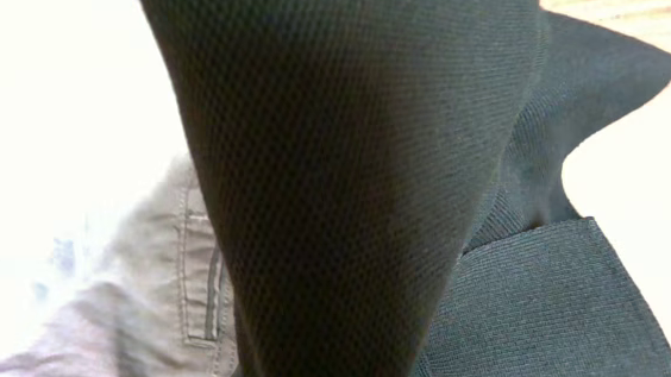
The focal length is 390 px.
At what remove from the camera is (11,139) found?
236 millimetres

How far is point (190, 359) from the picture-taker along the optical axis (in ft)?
0.651

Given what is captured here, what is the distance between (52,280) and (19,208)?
0.051 meters

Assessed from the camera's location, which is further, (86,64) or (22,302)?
(86,64)

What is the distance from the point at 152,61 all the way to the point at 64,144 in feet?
0.247

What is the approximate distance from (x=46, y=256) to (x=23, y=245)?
17 mm

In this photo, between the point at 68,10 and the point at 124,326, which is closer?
the point at 124,326

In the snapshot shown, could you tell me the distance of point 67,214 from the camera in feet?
0.732

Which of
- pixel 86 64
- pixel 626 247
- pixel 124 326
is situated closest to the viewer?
pixel 124 326

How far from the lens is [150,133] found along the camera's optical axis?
0.233 meters

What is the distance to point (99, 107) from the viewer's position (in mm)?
236

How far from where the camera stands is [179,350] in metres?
0.201

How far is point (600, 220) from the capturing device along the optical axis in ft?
0.909

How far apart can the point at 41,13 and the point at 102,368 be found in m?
0.227

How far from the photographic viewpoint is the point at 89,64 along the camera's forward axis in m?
0.240

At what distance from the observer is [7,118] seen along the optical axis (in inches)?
9.40

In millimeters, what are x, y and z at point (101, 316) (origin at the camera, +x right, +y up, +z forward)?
(-130, -72, 209)

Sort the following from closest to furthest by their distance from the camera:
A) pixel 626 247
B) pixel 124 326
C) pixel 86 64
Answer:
1. pixel 124 326
2. pixel 86 64
3. pixel 626 247

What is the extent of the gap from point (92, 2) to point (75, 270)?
0.169 m

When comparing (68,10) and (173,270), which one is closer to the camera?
(173,270)

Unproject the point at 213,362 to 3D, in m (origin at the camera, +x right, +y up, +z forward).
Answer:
(-0.063, -0.090, 0.197)

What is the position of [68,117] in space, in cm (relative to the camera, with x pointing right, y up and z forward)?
(-16.9, 4.5, 23.5)

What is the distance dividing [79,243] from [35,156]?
6.5cm
